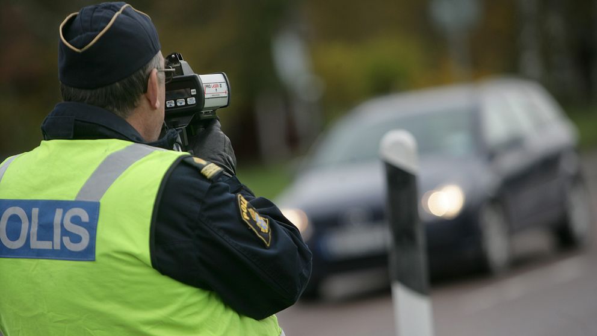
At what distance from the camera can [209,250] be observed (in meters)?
4.71

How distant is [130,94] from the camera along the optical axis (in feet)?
16.1

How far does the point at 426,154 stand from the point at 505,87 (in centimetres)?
337

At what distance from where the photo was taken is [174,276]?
4691 millimetres

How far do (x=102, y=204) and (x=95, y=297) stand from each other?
0.22m

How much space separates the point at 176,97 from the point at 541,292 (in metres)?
11.8

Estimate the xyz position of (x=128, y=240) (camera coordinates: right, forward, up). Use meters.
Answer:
(-0.38, 4.68, -0.16)

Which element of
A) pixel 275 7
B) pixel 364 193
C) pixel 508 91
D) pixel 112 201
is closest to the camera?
pixel 112 201

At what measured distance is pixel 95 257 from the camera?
4.73 m

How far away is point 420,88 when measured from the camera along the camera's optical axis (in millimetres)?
69625

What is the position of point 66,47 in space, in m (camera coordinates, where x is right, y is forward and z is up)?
(-0.55, 4.91, 0.29)

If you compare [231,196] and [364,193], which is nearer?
[231,196]

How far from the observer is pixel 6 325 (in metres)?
5.18

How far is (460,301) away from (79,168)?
12.1 metres

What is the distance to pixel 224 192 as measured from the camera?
481 centimetres

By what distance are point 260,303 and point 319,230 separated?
42.3ft

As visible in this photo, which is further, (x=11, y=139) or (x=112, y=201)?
(x=11, y=139)

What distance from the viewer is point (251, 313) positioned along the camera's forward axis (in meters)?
5.00

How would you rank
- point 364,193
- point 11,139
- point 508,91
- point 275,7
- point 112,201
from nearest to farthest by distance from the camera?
1. point 112,201
2. point 364,193
3. point 508,91
4. point 11,139
5. point 275,7

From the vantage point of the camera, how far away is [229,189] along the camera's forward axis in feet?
16.2

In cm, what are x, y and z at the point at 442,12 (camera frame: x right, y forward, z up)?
(320, 4584, 345)

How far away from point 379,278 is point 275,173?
40.5 meters
